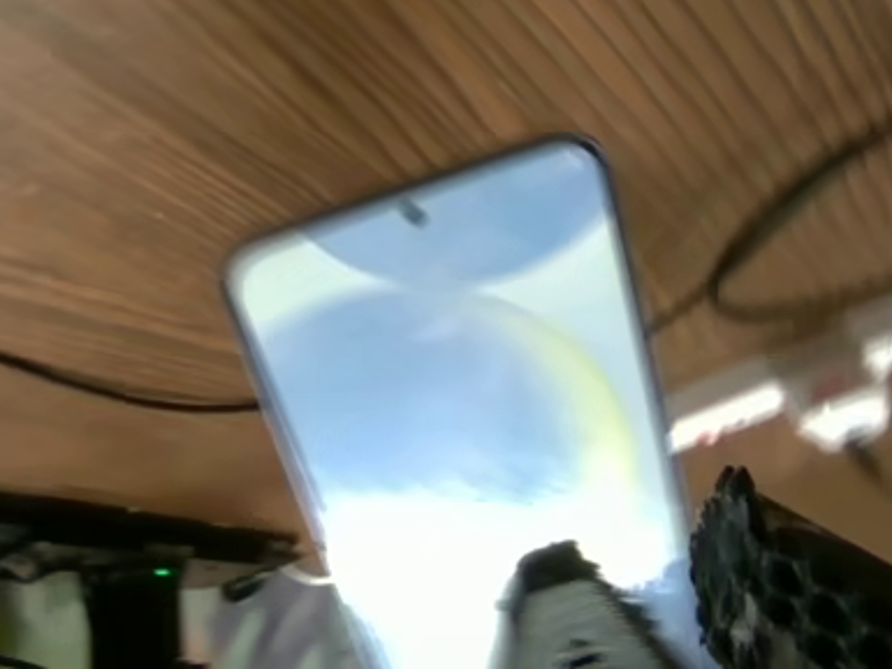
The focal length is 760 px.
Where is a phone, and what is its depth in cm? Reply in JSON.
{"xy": [436, 311], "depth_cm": 14.2}
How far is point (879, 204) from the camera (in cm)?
34.5
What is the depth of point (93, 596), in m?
0.48
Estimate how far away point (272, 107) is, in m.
0.23
